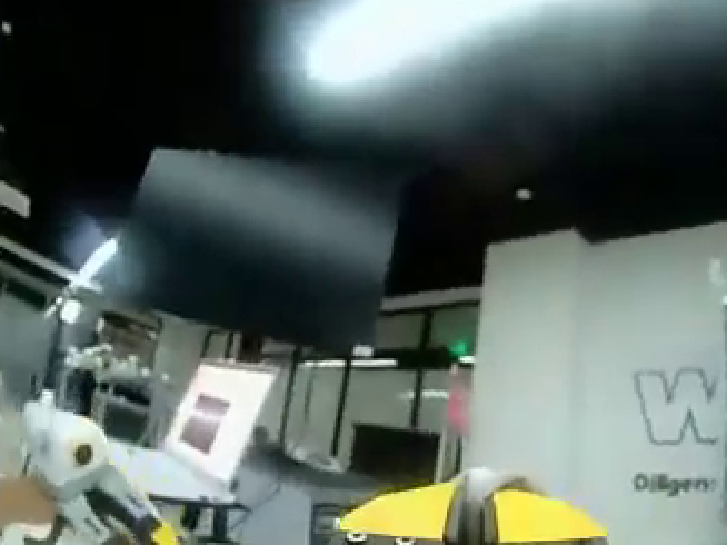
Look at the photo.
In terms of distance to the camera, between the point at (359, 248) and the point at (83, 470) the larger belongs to the point at (359, 248).
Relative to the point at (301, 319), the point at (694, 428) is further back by 1.209 m.
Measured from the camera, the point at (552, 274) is 2.925 m away.
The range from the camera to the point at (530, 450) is 2.536 m.
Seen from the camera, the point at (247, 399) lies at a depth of 0.819 m.
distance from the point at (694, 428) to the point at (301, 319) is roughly 2.407 m
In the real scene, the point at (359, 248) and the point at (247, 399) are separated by 0.349 m, point to point.
